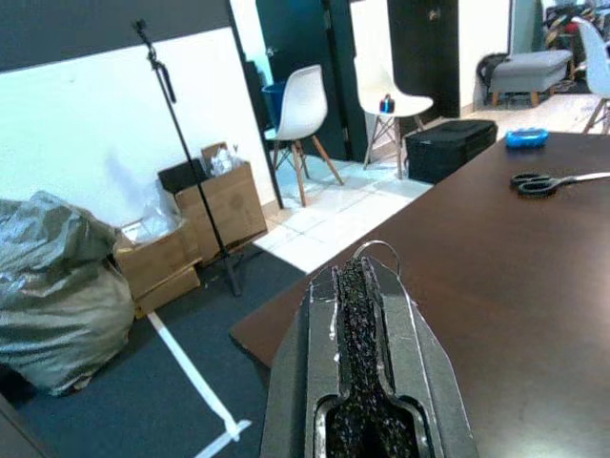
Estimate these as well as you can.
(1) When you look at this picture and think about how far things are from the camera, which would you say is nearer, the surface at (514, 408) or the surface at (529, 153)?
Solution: surface at (514, 408)
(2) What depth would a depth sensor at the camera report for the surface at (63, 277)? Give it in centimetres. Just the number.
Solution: 124.3
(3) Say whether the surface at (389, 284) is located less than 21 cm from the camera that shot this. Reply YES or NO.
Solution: YES.
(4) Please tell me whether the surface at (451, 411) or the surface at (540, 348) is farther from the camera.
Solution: surface at (540, 348)
